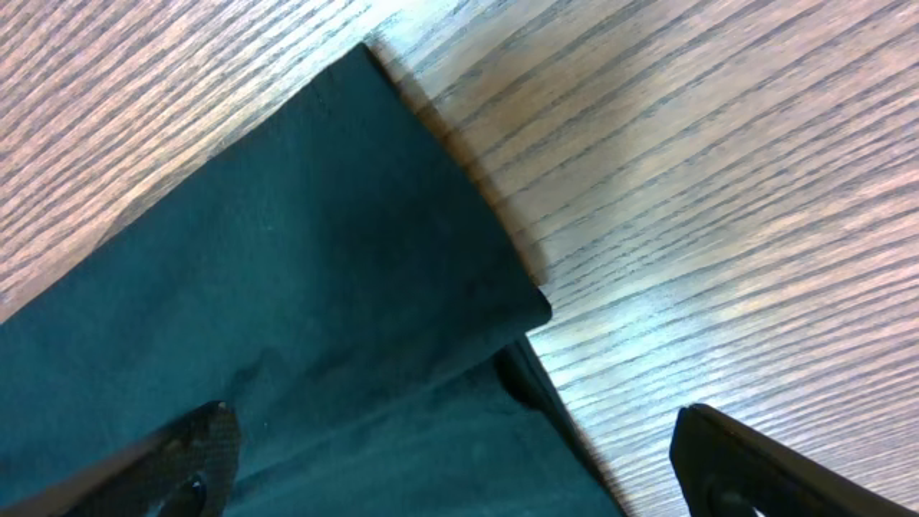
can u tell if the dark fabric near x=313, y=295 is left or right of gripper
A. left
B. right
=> A.
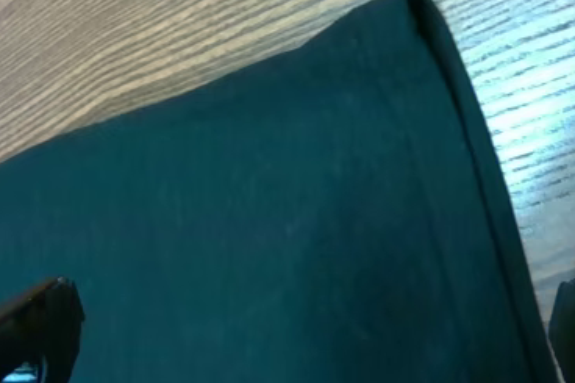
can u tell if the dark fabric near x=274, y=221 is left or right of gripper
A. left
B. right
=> A.
